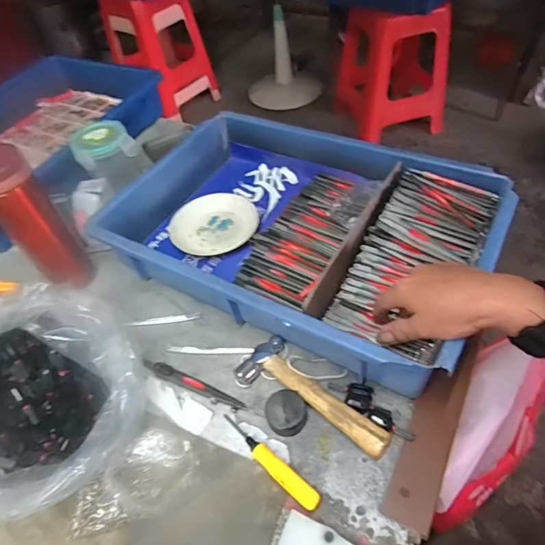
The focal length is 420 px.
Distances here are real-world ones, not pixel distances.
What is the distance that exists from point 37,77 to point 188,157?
42.6 centimetres

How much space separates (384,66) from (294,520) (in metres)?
1.639

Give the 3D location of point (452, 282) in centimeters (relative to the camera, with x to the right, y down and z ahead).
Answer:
(14.8, 0.8, 34.5)

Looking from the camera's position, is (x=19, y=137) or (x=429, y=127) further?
(x=429, y=127)

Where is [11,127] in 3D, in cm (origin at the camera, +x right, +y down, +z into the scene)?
(-50.8, -28.3, 81.7)

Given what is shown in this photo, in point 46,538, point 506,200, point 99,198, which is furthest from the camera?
point 99,198

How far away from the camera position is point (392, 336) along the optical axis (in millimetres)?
390

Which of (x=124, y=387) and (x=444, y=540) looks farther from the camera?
(x=444, y=540)

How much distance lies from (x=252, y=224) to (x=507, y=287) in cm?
32.5

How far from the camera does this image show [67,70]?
81.9 centimetres

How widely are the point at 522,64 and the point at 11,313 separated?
2.168 meters

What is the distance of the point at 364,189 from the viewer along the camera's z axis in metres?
0.574

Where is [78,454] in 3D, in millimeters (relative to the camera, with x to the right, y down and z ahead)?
(-165, 154, 356)

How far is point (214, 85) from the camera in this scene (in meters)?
2.156

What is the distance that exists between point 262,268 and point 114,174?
25.9 centimetres

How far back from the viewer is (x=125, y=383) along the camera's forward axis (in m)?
0.396

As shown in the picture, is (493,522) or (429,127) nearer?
(493,522)

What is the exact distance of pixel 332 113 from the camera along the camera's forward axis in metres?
2.033

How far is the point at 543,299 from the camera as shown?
1.010ft

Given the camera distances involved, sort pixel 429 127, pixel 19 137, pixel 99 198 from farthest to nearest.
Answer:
pixel 429 127, pixel 19 137, pixel 99 198

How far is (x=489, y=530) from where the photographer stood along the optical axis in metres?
0.858

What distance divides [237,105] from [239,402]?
2065mm

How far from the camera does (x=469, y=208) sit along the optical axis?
1.603 feet
